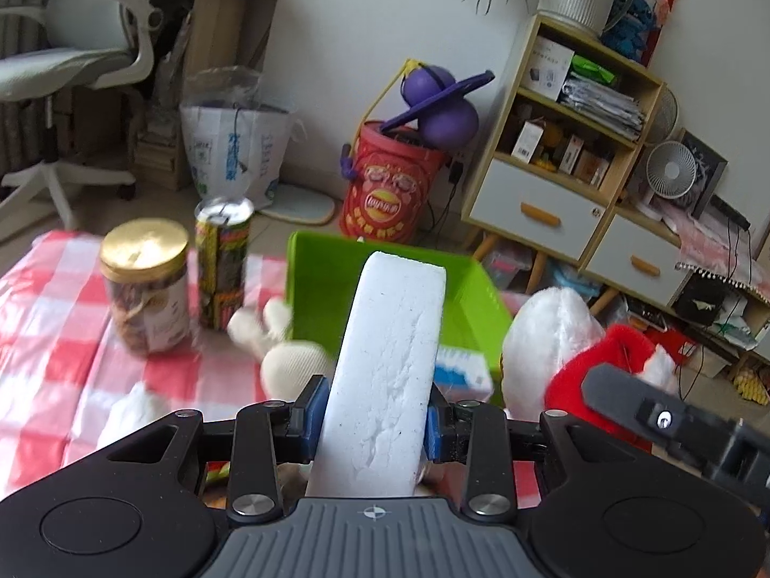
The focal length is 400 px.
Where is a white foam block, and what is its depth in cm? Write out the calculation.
Position in the image: (385, 377)
Edge pixels: (334, 371), (429, 394)
Apparent span = √((429 - 334)² + (394 - 371)²) = 98 px
True span ≈ 2.8 cm
Distance from the camera = focal length × true span / apparent span = 400 × 2.8 / 98 = 11.4 cm
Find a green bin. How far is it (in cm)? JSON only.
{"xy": [315, 275], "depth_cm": 49.1}
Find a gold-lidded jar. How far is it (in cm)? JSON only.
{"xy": [147, 286], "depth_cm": 29.2}
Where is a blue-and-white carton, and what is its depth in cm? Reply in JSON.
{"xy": [463, 371], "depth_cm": 28.8}
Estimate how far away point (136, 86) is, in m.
1.020
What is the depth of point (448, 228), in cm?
132.5
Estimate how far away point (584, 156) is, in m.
1.019
